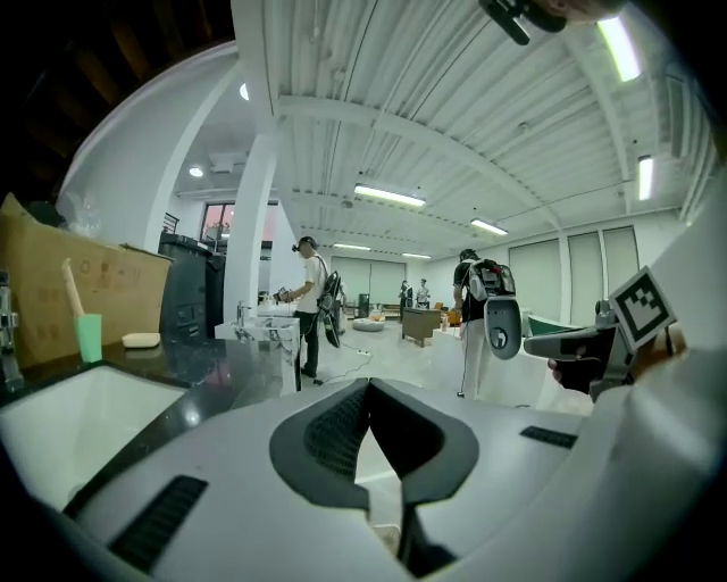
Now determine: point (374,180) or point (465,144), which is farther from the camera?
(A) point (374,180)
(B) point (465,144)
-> A
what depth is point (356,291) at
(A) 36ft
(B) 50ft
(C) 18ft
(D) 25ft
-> C
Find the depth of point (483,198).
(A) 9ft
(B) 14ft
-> A
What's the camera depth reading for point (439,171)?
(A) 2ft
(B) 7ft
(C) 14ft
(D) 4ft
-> B
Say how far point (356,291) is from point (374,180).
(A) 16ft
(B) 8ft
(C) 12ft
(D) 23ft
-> C
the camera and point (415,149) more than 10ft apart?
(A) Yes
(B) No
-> B
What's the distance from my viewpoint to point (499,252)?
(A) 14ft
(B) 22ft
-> A
